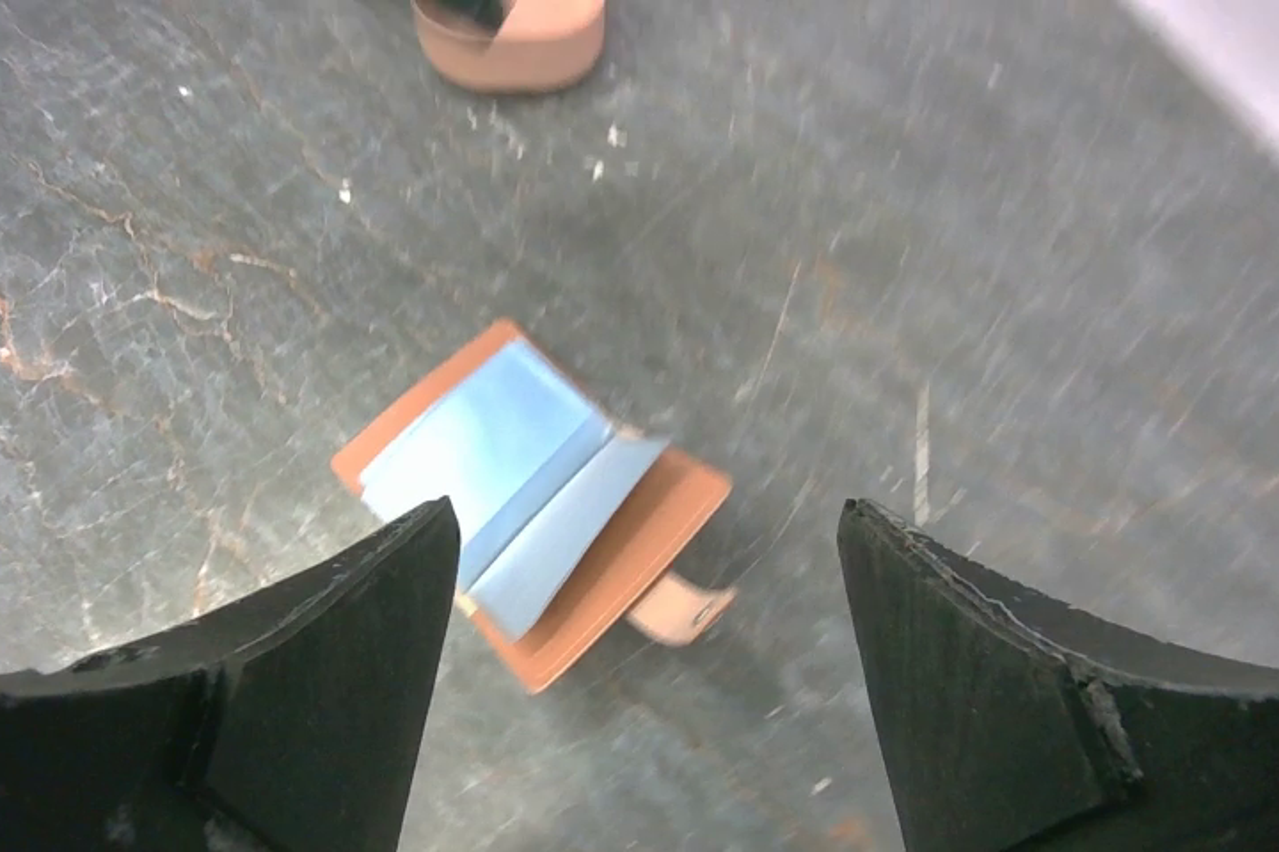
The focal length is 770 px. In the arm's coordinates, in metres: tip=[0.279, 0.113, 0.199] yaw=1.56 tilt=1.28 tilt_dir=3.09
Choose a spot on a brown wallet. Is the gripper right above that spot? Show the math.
Brown wallet: at (619, 584)
Spot straight below the gripper: (603, 617)
Offset right in the image ≈ 0.006 m
Offset up in the image ≈ 0.011 m
Image right, in the arm's axes = (cos(yaw), sin(yaw)) = (cos(1.56), sin(1.56)) = (0.011, 1.000)
Image up, in the arm's axes = (-sin(yaw), cos(yaw)) = (-1.000, 0.011)
Move = offset right × image right + offset up × image up = 0.006 × (0.011, 1.000) + 0.011 × (-1.000, 0.011) = (-0.011, 0.006) m
Target = tip + move = (0.279, 0.113) + (-0.011, 0.006) = (0.268, 0.119) m
Length of the move = √((-0.011)² + 0.006²) = 0.013 m
Lined up (within 0.02 m)? 0.013 < 0.02, so yes
